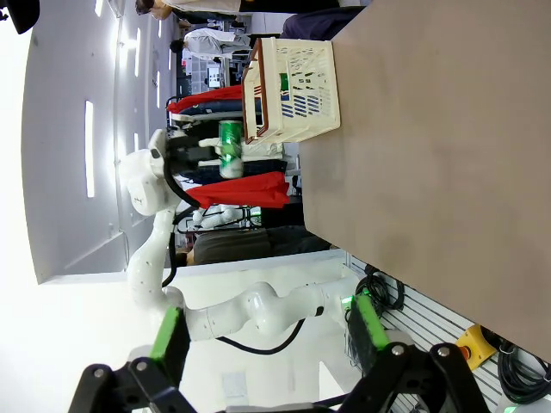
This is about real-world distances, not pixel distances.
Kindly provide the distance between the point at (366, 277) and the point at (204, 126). 1595 millimeters.
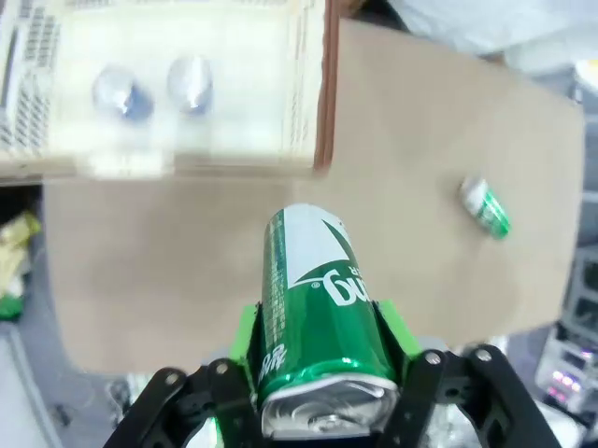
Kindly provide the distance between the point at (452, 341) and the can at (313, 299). 658 millimeters.
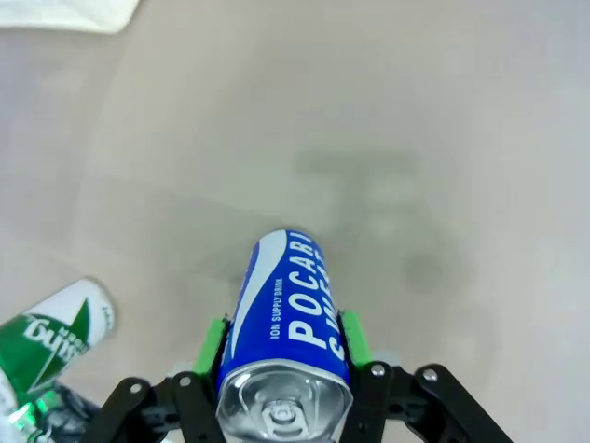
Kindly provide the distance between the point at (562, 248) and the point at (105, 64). 421 millimeters.
